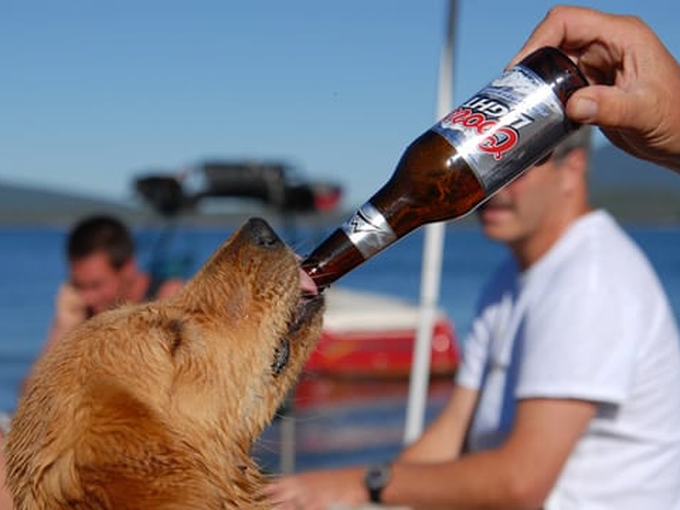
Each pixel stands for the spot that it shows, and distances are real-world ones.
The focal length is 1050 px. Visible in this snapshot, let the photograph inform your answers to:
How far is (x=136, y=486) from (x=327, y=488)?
5.16 ft

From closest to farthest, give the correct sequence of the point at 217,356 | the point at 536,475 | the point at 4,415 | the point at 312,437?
the point at 217,356
the point at 536,475
the point at 4,415
the point at 312,437

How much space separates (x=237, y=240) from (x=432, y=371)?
14.7m

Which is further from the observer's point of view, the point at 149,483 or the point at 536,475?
the point at 536,475

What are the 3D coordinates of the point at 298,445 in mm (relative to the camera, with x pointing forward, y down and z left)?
(13020, 2352, 515)

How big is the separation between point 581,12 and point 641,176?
1874mm

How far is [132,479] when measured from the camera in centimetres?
213

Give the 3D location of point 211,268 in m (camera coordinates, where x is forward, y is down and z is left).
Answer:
(2.77, 0.04, 0.34)

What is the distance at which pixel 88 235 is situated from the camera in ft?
22.7

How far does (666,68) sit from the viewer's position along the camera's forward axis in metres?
2.07

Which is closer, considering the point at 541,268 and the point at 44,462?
the point at 44,462

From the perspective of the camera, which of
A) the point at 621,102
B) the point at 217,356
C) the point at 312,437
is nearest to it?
the point at 621,102

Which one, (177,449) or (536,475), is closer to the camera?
(177,449)

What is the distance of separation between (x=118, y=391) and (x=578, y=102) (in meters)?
1.17

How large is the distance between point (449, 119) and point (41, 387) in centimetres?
112

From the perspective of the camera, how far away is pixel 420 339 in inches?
234

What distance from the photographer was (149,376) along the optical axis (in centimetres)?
249

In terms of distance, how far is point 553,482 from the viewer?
334 centimetres

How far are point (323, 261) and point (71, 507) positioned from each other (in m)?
0.76

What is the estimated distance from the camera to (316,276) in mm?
2499

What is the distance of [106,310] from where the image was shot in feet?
9.44

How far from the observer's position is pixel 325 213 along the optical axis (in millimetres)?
11681

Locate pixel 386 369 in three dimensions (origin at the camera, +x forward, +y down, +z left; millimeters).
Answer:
(17048, 1848, -746)
